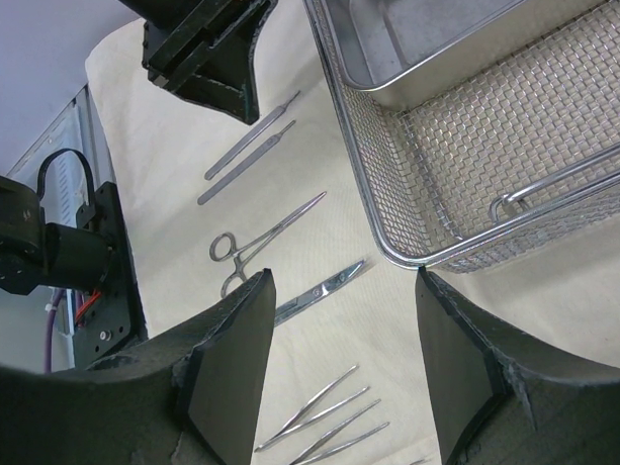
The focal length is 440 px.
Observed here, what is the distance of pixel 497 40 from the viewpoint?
261 millimetres

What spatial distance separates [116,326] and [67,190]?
25.2 cm

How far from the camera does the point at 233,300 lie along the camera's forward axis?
11.4cm

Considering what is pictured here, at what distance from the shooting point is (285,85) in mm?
400

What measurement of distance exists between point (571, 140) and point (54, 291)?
558mm

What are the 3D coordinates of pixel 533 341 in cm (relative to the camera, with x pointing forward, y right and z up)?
(8.3, 4.5, -2.2)

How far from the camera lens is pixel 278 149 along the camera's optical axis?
0.39 m

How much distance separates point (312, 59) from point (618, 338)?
12.44 inches

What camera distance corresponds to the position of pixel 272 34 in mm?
431

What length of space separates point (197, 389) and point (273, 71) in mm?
383

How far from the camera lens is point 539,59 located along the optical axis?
0.27m

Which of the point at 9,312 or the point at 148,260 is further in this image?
the point at 9,312

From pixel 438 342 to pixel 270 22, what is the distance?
1.342ft

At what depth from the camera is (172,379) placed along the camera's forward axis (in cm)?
6.7

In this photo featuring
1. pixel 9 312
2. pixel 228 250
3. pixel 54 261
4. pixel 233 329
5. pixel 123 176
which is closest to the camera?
pixel 233 329

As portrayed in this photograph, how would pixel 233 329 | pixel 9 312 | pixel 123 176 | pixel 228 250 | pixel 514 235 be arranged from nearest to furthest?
1. pixel 233 329
2. pixel 514 235
3. pixel 228 250
4. pixel 123 176
5. pixel 9 312

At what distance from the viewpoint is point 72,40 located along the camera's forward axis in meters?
0.60

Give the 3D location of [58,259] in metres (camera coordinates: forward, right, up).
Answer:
(0.434, -0.237, -0.025)

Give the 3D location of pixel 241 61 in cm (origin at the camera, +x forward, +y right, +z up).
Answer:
(30.8, -4.7, 11.9)

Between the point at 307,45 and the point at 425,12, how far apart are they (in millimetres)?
117

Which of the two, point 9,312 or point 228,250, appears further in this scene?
point 9,312

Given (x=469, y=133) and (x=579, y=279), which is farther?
(x=469, y=133)

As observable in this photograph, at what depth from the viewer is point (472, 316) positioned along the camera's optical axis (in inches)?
3.81
